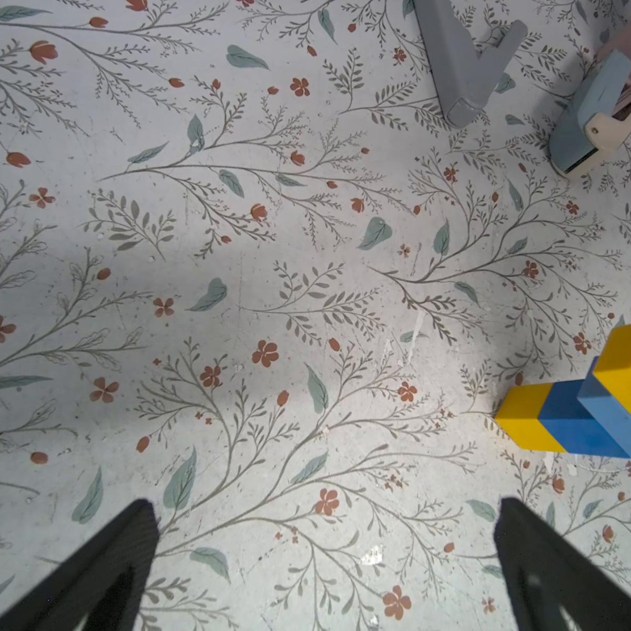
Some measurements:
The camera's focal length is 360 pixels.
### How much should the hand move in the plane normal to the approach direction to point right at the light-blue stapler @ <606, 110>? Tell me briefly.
It's 26.7 cm to the right and 9.9 cm up.

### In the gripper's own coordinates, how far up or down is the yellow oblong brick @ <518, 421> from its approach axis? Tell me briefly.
You'd move 8.9 cm down.

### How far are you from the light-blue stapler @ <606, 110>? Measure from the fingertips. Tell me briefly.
The light-blue stapler @ <606, 110> sits 42.6 cm from the gripper's fingertips.

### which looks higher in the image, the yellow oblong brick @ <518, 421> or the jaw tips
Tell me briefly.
In the image, the yellow oblong brick @ <518, 421> appears higher than the jaw tips.

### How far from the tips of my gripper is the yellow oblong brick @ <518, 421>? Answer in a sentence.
The yellow oblong brick @ <518, 421> sits 21.1 cm from the gripper's fingertips.

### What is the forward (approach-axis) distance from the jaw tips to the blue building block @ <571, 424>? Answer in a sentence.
To be level with the blue building block @ <571, 424>, the gripper must still advance 10.4 cm.

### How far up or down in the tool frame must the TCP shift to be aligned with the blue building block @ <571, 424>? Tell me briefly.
You'd move 6.6 cm down.

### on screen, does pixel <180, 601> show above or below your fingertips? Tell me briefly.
In the picture, pixel <180, 601> is below the fingertips.

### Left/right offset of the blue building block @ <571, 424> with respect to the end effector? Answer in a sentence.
The arm's lateral step to align the jaws with the blue building block @ <571, 424> is 15.2 cm to the right.

